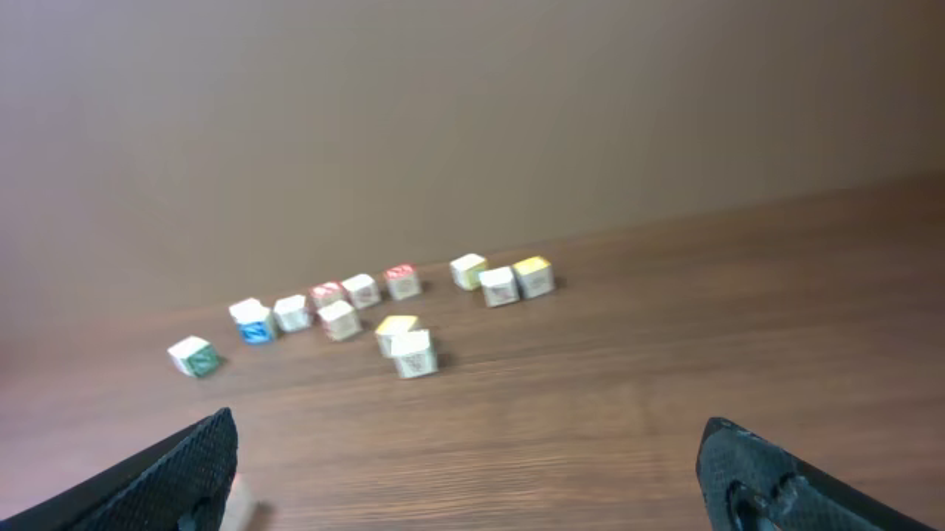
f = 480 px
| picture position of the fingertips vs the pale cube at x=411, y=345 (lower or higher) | lower |
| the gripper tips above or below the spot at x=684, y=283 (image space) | below |
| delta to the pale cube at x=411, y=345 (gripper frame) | left 53 mm; down 172 mm; forward 286 mm |
